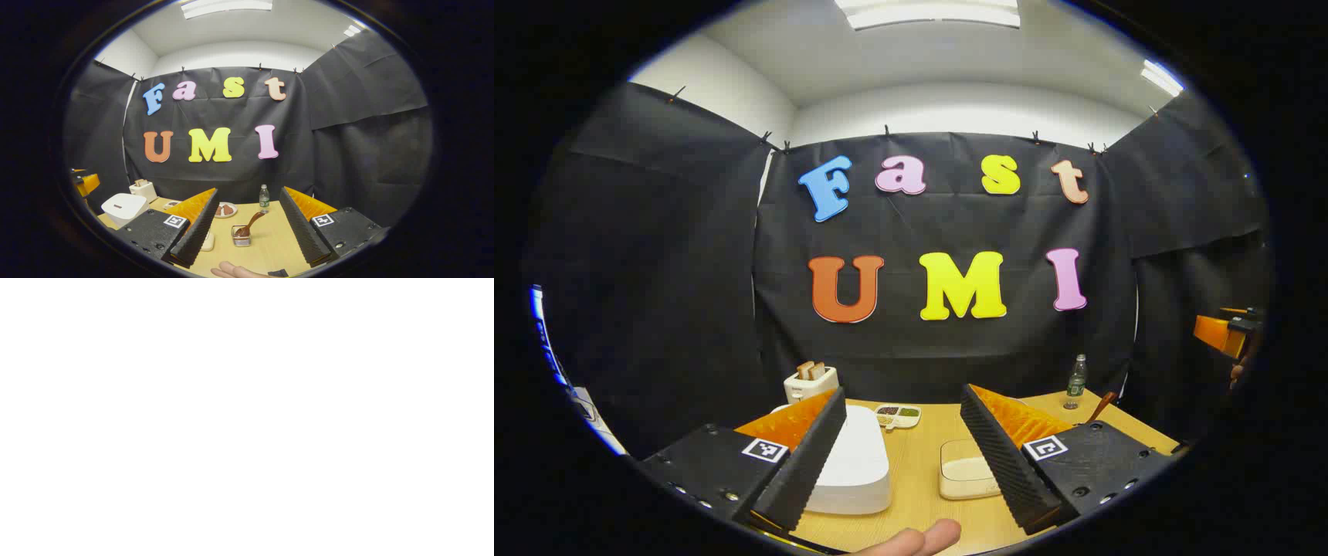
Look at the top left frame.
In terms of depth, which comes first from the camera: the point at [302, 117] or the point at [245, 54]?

The point at [302, 117].

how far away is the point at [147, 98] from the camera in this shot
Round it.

93 centimetres.

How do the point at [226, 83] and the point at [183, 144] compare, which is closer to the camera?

The point at [183, 144].

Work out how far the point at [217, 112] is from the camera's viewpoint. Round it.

105 centimetres.

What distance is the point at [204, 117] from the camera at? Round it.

103 centimetres.

